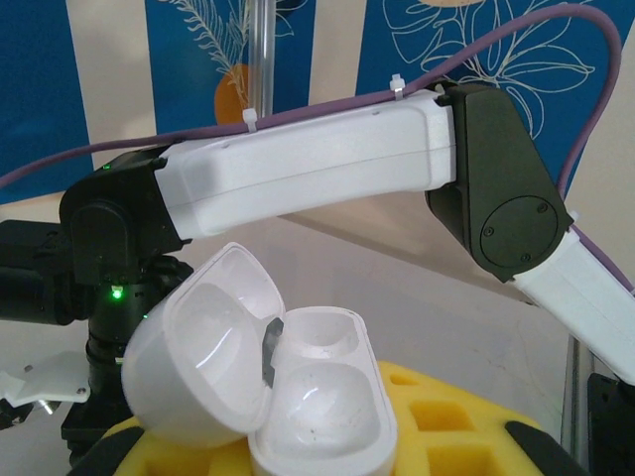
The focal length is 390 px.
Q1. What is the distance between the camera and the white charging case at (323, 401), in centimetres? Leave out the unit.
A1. 6.0

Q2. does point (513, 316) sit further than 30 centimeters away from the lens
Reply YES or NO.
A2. YES

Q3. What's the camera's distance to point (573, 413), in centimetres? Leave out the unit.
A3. 45.8

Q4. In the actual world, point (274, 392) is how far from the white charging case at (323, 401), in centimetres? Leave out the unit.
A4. 0.8

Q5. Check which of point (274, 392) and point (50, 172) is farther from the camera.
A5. point (50, 172)

